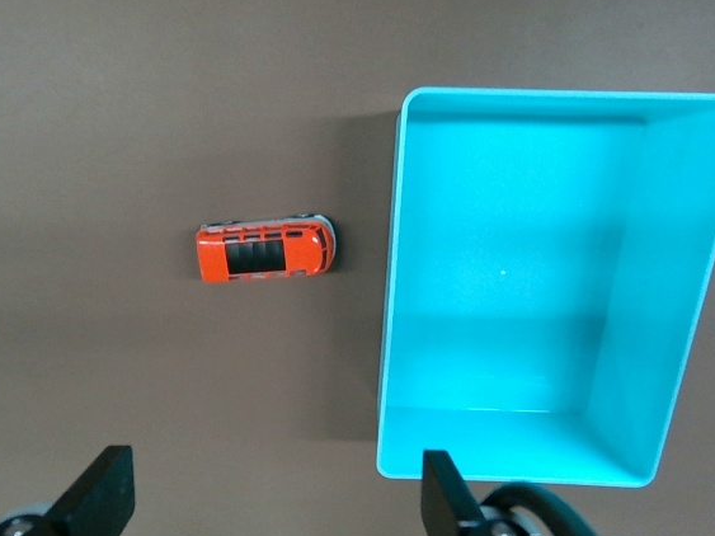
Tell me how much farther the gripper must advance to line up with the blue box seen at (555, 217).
around 0.299 meters
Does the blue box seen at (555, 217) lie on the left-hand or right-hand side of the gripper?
right
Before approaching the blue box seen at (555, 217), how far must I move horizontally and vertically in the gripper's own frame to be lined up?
0.237 meters to the right / 0.083 meters up
